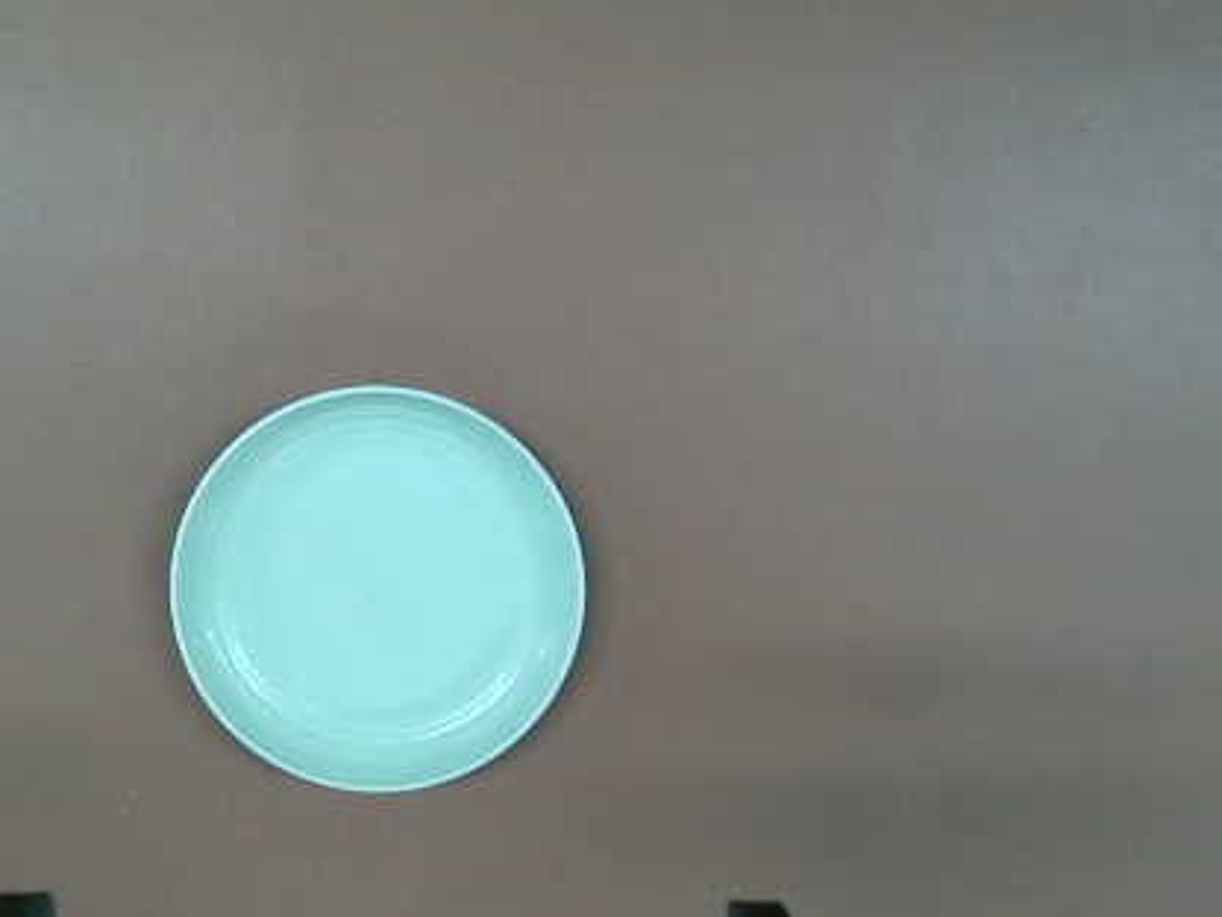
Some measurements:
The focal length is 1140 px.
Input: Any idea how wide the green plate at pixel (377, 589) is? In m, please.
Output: That'd be about 0.20 metres.
